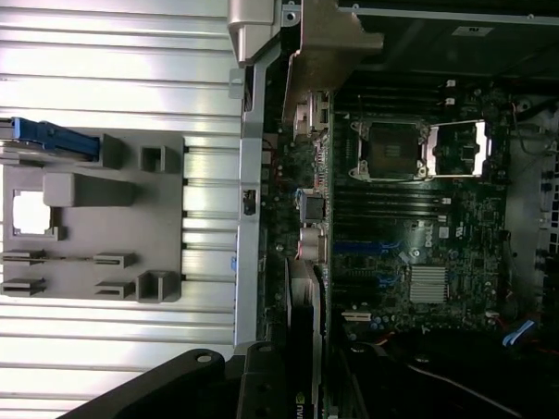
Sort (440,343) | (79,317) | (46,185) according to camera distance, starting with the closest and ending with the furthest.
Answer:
1. (46,185)
2. (440,343)
3. (79,317)

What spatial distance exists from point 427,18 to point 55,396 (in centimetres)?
58.7

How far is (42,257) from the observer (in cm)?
44.0

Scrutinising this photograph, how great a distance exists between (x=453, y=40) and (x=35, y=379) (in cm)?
61.7

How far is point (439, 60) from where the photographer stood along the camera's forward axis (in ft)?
1.282

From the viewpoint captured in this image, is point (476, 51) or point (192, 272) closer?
point (476, 51)

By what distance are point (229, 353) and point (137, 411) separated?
406 mm

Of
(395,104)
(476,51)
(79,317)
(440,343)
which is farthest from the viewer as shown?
(79,317)

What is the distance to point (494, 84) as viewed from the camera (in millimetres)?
432

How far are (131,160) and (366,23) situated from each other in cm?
30.6

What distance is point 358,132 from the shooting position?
42.9 cm

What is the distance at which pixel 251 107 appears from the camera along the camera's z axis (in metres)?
0.297

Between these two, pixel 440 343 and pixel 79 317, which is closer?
pixel 440 343

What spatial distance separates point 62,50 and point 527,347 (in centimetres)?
64.6

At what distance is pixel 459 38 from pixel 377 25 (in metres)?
0.089

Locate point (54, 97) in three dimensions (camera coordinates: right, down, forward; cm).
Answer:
(-27.8, -13.8, 45.1)

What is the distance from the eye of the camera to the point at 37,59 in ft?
1.479

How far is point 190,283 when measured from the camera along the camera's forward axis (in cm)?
45.5

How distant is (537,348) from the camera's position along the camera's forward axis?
0.392m

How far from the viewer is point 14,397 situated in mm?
462

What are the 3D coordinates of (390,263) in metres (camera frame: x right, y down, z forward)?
(0.133, 0.065, 0.435)

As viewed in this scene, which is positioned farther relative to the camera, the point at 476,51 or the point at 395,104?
the point at 395,104

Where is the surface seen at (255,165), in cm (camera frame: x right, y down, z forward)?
(-1.8, -3.4, 28.3)
